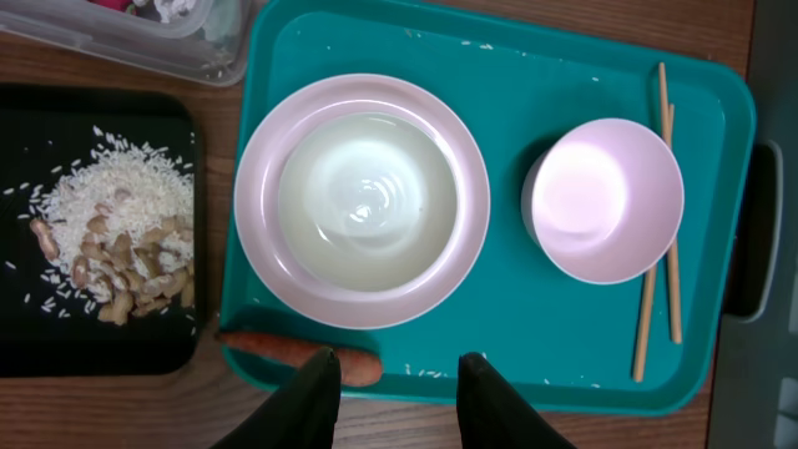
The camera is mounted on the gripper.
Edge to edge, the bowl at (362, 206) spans 183 mm.
